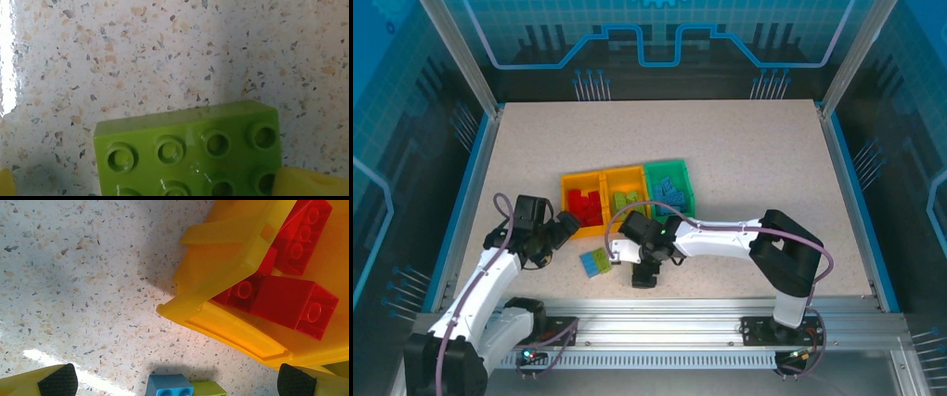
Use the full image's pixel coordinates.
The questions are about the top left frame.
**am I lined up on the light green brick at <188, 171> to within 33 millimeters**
yes

